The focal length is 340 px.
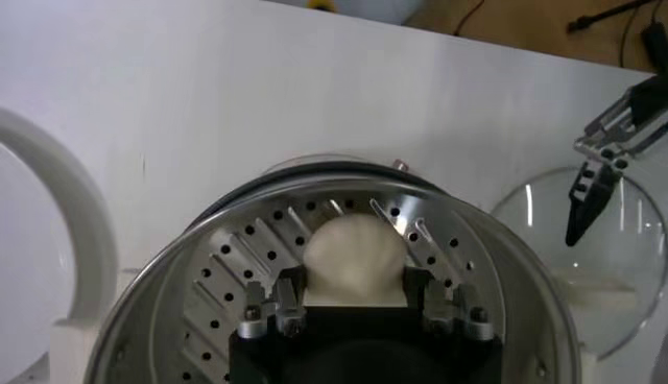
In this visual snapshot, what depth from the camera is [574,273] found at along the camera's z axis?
0.438 m

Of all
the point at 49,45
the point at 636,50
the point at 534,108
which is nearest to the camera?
the point at 49,45

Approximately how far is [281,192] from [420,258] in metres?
0.136

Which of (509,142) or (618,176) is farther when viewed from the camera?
(509,142)

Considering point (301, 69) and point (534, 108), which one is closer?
point (301, 69)

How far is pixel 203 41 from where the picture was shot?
0.355 meters

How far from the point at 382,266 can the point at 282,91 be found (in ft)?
0.784

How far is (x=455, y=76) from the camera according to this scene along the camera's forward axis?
391 mm

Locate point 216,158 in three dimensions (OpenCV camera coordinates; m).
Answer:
(-0.134, -0.039, 0.377)

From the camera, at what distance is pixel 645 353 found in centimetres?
48.7

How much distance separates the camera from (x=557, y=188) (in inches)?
16.73

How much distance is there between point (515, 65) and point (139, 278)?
0.427 meters

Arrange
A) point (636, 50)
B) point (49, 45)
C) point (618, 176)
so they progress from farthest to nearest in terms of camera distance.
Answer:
point (636, 50) > point (49, 45) > point (618, 176)

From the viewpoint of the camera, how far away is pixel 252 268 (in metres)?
0.252

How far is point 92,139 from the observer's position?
0.359 m

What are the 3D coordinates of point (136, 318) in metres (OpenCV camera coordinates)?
(-0.119, 0.074, 0.201)

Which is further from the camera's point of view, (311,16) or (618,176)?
(311,16)

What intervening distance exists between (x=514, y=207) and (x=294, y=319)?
36.7cm

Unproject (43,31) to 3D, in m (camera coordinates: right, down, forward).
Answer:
(-0.293, -0.160, 0.337)

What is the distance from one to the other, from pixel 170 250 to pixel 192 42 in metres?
0.267

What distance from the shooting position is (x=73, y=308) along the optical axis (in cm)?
36.9

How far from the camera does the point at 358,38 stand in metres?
0.373

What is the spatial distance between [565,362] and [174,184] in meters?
0.383
